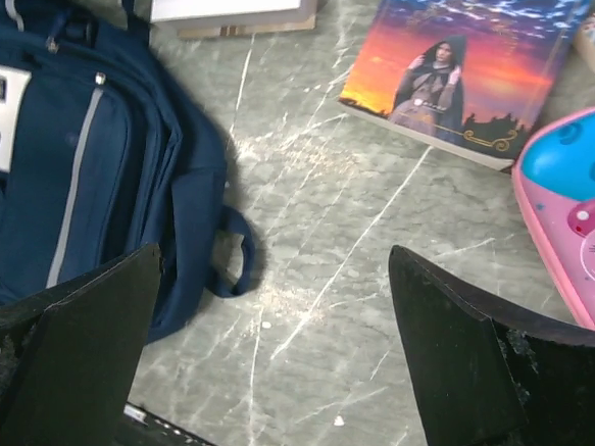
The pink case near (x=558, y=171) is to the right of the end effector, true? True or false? true
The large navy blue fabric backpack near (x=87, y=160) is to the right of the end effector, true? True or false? false
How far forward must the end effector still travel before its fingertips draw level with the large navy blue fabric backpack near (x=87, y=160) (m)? 0.192 m
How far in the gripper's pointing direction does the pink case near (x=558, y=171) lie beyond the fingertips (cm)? 11.5 cm
